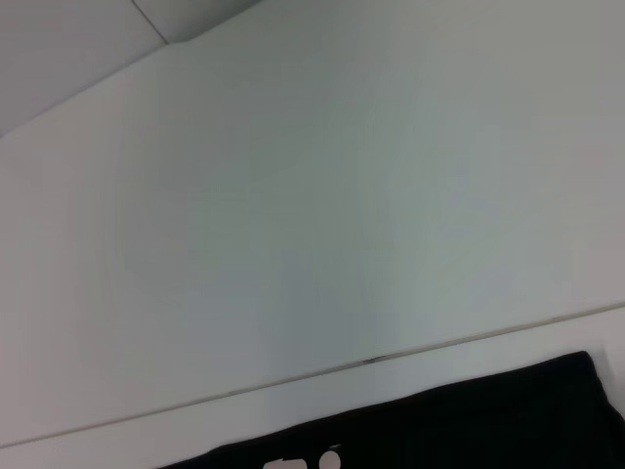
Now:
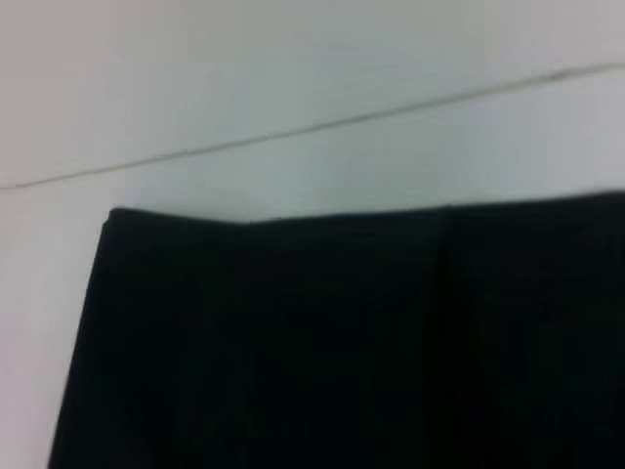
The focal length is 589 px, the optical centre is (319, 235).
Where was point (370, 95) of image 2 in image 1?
[249, 367]
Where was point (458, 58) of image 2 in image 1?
[311, 337]
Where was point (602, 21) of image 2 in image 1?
[404, 310]
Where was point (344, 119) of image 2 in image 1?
[229, 389]
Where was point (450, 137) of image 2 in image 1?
[307, 407]
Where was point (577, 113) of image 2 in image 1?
[391, 388]
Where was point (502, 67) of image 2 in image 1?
[340, 347]
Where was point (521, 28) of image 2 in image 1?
[352, 314]
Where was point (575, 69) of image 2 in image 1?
[388, 350]
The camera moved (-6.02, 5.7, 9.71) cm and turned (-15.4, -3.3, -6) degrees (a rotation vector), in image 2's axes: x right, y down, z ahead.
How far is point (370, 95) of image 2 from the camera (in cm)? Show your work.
In image 1: (249, 367)
Lens distortion: small
Without the rotation = (249, 367) rotated by (15.4, 3.3, 6) degrees = (280, 200)
Parallax in y = 200 - 95 = 105 px
Pixels from centre = 200 - 235 = -35 px
Depth = (focal length * move down - pixels from centre * move ahead) / parallax = (589 * 5.7 - (-35) * 9.71) / 105 = (3357.3 - (-339.85)) / 105 = 3697.15 / 105 = 35.2 cm
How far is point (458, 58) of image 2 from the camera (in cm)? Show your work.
In image 1: (311, 337)
Lens distortion: small
Without the rotation = (311, 337) rotated by (15.4, 3.3, 6) degrees = (343, 178)
Parallax in y = 178 - 58 = 120 px
Pixels from centre = 178 - 235 = -57 px
Depth = (focal length * move down - pixels from centre * move ahead) / parallax = (589 * 5.7 - (-57) * 9.71) / 120 = (3357.3 - (-553.47)) / 120 = 3910.77 / 120 = 32.6 cm
